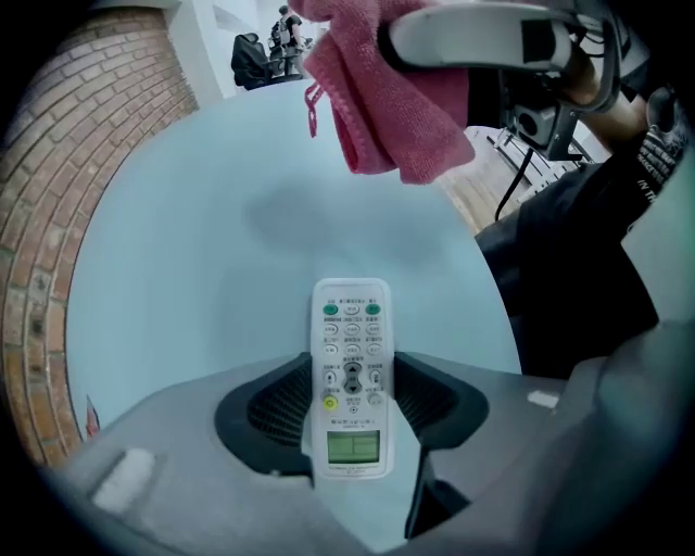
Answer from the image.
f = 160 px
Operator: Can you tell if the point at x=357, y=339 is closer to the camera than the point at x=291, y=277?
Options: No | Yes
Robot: Yes
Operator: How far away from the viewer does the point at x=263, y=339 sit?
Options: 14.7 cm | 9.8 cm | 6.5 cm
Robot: 9.8 cm
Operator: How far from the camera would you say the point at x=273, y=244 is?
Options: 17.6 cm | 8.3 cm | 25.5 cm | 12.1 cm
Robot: 12.1 cm
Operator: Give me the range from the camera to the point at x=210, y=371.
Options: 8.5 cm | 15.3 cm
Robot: 8.5 cm
